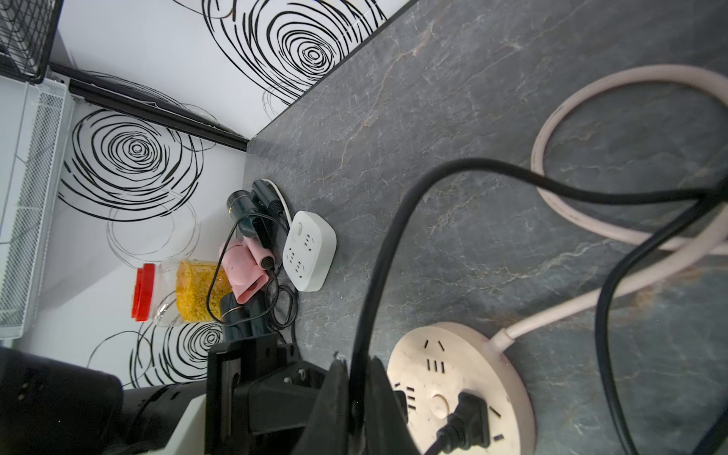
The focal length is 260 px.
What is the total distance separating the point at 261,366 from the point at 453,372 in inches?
5.39

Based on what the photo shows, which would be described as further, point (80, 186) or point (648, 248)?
point (80, 186)

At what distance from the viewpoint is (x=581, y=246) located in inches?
6.52

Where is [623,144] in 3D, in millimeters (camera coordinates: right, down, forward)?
(165, -47, 156)

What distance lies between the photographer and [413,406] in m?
0.21

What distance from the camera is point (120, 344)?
0.61 metres

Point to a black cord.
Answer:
(384, 265)

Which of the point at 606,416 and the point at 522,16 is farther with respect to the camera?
the point at 522,16

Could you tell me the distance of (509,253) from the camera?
0.646 feet

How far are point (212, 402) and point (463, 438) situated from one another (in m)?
0.15

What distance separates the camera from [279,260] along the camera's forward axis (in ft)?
1.61

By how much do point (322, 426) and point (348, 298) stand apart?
0.27 metres

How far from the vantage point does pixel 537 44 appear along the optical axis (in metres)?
0.20

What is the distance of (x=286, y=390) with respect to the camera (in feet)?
0.45

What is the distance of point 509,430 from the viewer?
15.8 centimetres

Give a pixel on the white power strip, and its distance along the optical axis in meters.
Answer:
[309,250], 0.361 meters

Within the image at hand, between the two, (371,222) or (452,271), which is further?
(371,222)

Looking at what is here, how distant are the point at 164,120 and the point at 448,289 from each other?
31.27 inches

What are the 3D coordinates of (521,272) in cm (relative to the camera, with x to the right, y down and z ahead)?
(12.3, 3.2, 18.9)
